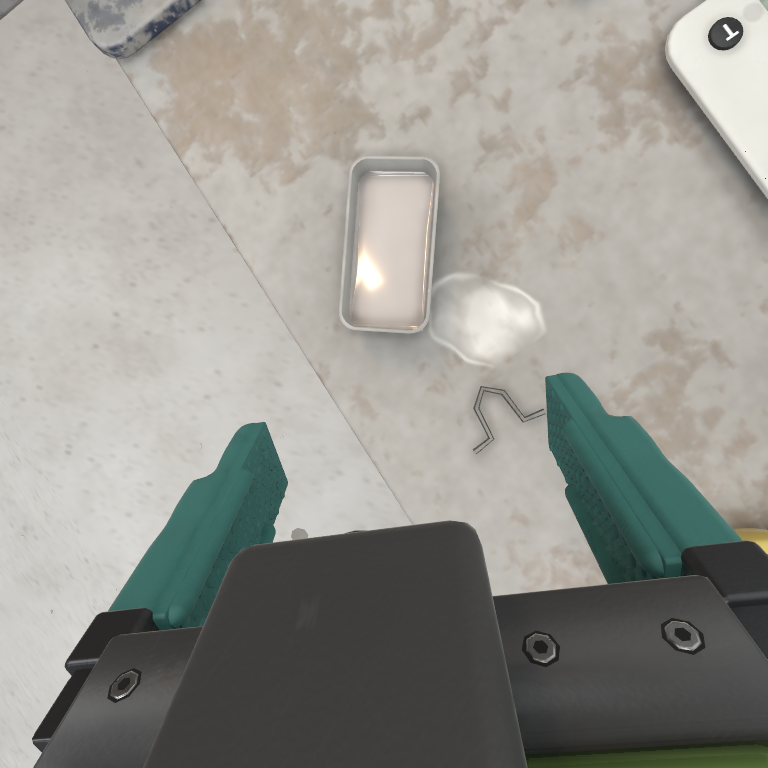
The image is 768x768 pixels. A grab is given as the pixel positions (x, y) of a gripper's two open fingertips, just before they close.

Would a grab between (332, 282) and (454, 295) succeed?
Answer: Yes

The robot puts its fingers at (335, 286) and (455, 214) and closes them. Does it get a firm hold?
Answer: Yes

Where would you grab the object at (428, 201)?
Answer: [[337, 256], [452, 260]]

